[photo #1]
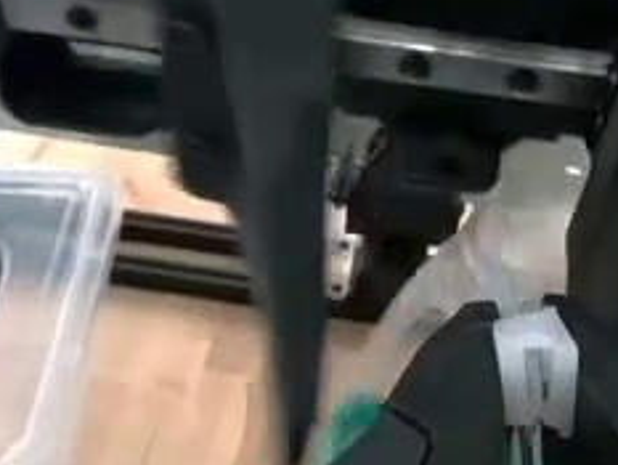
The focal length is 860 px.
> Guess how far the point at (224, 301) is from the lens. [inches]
29 inches.
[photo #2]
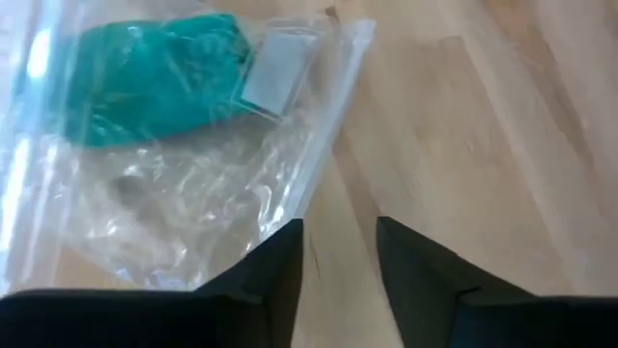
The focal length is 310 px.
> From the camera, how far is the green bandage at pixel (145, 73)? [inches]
Maybe 7 inches.
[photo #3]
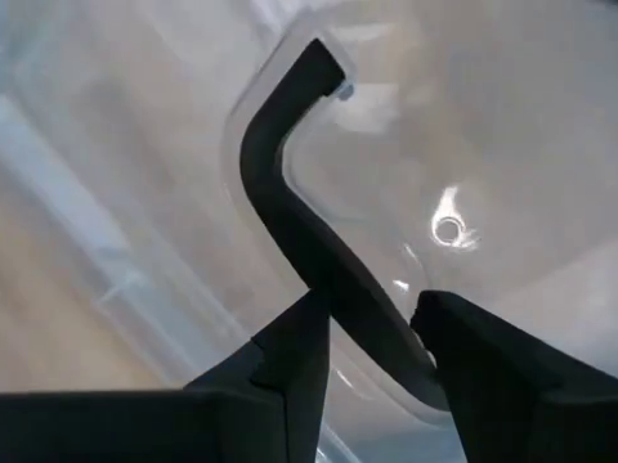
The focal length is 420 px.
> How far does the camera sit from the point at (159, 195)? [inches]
12 inches or so.
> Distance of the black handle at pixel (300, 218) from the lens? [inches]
Estimated at 4 inches.
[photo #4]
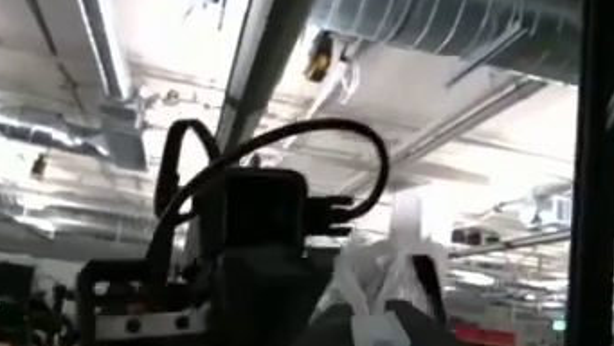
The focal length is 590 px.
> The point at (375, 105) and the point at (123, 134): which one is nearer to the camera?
Looks like the point at (375, 105).
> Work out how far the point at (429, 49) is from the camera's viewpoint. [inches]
Close to 103 inches.
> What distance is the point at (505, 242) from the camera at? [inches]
It's roughly 212 inches from the lens.
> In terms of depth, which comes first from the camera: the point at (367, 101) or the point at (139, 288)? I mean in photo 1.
The point at (367, 101), by the look of it.
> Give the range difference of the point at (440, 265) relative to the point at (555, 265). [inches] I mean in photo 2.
My estimate is -3 inches.
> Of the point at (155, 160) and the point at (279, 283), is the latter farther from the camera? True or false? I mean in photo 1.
False.
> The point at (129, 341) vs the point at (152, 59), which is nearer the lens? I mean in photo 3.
The point at (152, 59) is the nearer one.
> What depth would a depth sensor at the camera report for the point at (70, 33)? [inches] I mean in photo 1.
6 inches, roughly.
